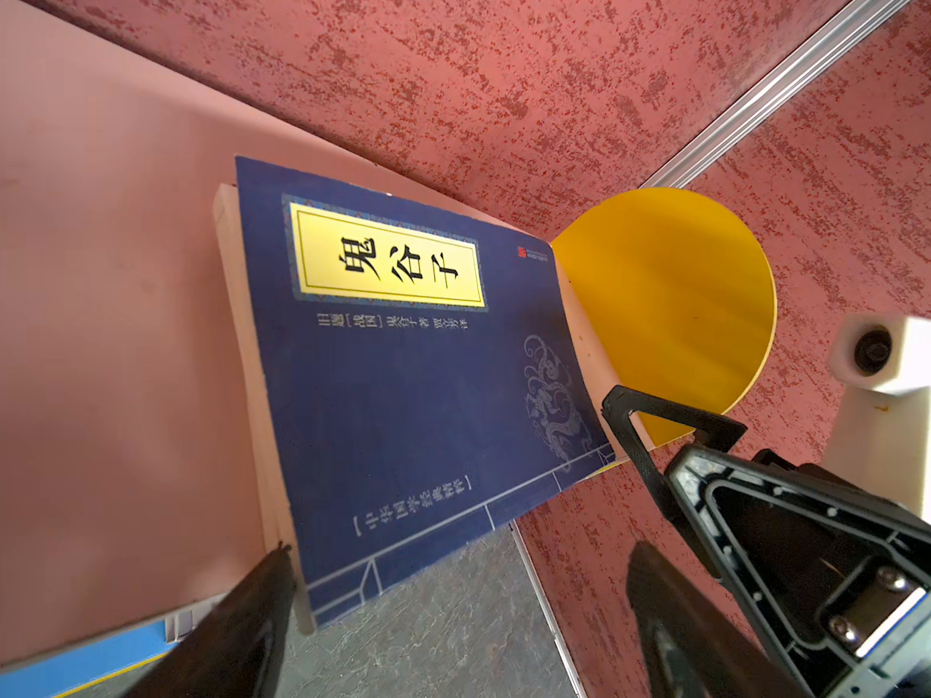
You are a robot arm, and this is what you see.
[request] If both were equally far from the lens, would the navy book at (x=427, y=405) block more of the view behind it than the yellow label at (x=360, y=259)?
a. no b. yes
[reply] b
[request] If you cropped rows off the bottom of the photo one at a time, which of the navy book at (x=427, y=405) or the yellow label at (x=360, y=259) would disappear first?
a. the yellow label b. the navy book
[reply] b
